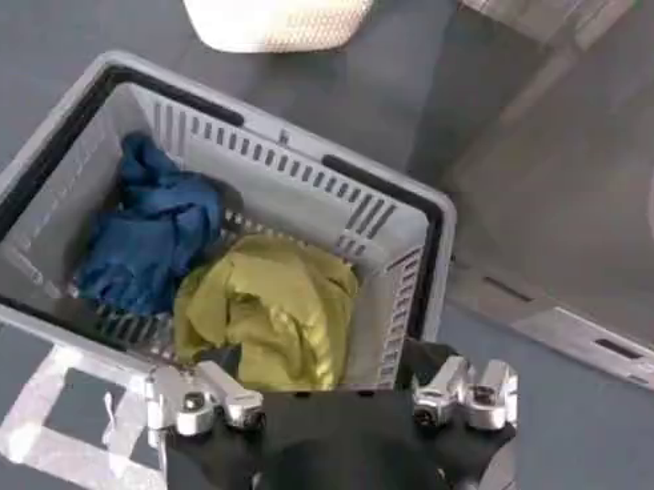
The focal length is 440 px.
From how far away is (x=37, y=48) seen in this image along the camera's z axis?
0.724 m

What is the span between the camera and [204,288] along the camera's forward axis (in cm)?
53.9

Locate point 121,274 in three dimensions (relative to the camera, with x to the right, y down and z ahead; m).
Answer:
(-0.252, 0.037, 0.525)

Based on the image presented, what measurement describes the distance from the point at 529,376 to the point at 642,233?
32.0 centimetres

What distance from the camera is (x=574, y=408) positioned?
28.93 inches

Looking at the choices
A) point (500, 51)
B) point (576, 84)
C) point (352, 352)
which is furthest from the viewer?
point (500, 51)

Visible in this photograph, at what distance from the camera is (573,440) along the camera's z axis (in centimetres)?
71.2

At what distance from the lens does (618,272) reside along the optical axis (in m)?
0.577

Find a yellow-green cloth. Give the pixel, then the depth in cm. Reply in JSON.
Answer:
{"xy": [269, 309], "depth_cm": 53.3}

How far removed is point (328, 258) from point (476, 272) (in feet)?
0.784

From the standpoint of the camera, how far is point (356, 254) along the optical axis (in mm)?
626

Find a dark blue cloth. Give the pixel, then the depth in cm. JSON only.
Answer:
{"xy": [149, 227], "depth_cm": 53.3}

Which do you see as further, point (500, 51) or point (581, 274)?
point (500, 51)

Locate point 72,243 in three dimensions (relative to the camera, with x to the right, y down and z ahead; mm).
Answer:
(-309, -2, 516)

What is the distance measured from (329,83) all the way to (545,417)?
2.265 ft

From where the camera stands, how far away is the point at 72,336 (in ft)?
1.175

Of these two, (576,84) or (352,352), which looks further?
(352,352)

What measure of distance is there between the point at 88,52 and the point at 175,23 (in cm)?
17.0

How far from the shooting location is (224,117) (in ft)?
1.746
